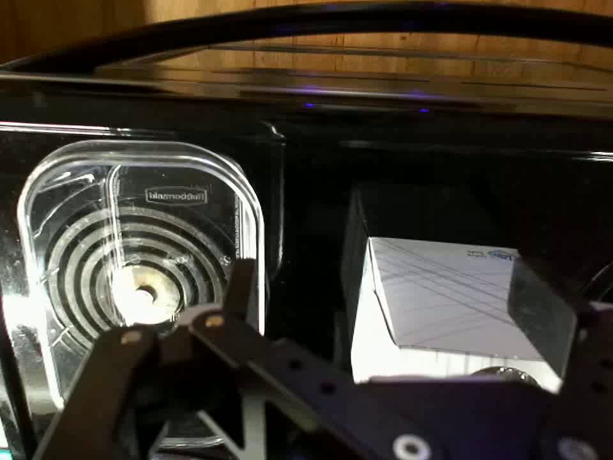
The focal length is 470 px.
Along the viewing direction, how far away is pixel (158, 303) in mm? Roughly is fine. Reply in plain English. It's 358 mm away.
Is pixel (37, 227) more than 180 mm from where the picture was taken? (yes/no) Yes.
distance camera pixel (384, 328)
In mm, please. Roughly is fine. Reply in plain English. Roughly 254 mm from the viewpoint.
